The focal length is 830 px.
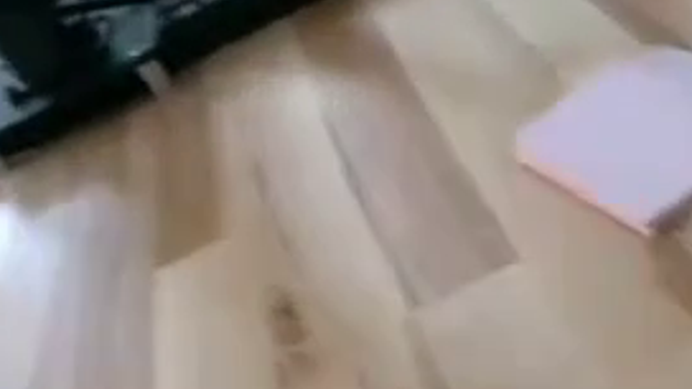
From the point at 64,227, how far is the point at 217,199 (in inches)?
3.77

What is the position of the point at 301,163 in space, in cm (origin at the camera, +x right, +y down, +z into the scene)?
(-1.8, -1.3, 38.7)

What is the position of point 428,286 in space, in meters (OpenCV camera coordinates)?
(0.028, 0.031, 0.280)

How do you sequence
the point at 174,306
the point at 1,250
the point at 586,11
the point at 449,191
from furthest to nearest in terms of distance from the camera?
the point at 1,250 > the point at 586,11 > the point at 174,306 > the point at 449,191

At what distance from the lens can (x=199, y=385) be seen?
0.975 feet

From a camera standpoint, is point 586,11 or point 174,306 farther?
point 586,11

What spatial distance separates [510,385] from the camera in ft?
0.75

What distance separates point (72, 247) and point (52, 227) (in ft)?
0.11

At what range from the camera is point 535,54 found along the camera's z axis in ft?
1.21

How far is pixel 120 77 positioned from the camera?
53.2 centimetres

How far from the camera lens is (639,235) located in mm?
250

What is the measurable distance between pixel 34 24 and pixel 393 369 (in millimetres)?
370

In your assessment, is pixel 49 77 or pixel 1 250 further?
pixel 49 77

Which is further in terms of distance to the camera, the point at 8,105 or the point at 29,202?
the point at 8,105

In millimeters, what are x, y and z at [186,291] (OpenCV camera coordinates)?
(-62, 40, 348)

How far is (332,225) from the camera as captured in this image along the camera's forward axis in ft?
1.10

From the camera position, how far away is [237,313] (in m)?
0.32

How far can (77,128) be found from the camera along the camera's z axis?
0.55 meters

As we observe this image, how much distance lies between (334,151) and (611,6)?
14.2cm

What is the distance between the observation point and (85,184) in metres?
0.48

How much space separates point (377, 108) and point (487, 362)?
0.18 m

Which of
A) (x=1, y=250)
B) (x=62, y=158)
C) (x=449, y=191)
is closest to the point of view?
(x=449, y=191)

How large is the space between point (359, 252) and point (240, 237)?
0.224ft
